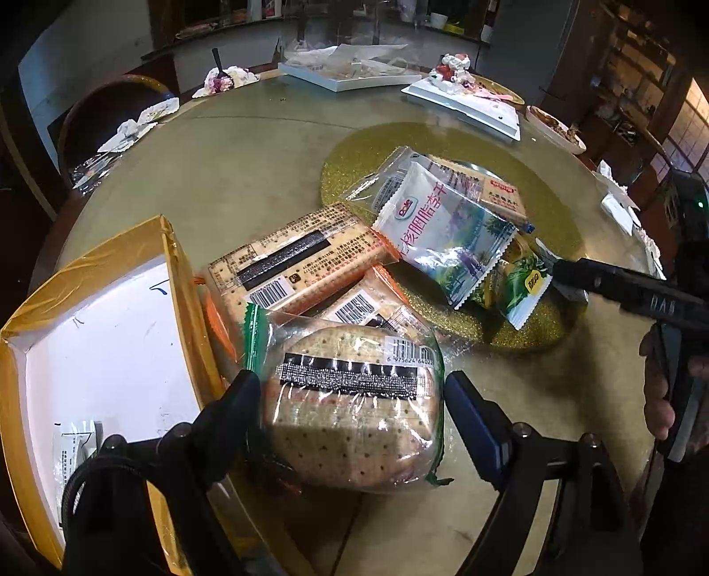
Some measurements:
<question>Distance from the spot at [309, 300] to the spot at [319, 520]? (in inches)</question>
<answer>around 5.6 inches</answer>
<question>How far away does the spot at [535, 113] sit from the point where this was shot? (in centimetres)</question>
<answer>around 45.4 centimetres</answer>
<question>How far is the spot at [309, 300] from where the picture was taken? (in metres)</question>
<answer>around 0.151 metres</answer>
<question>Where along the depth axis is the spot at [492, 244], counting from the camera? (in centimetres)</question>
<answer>around 15.8 centimetres</answer>
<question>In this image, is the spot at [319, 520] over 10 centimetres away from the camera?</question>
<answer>yes</answer>
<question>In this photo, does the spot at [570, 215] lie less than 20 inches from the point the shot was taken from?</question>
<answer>yes</answer>
